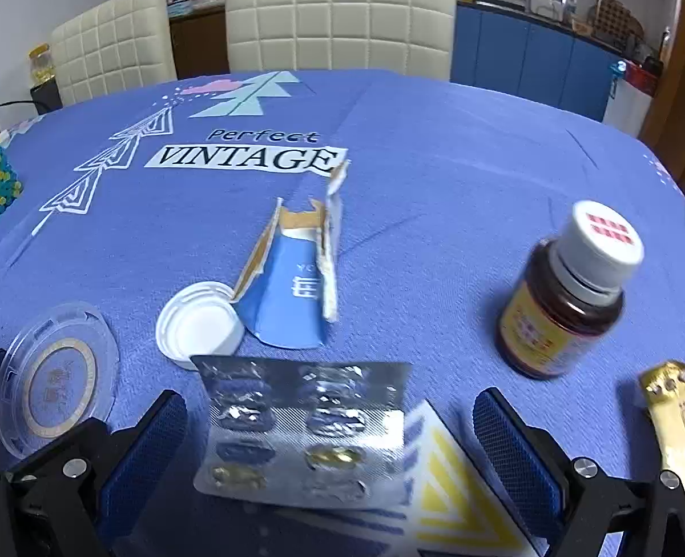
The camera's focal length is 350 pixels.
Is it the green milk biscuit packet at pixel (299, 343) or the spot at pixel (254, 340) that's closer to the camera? I can't find the green milk biscuit packet in this picture.
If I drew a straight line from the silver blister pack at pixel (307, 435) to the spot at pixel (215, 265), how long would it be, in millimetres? 102 mm
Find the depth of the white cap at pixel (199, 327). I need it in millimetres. 144 mm
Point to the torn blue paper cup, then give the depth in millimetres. (290, 287), 161 mm
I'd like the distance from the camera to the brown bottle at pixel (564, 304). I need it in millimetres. 102 mm
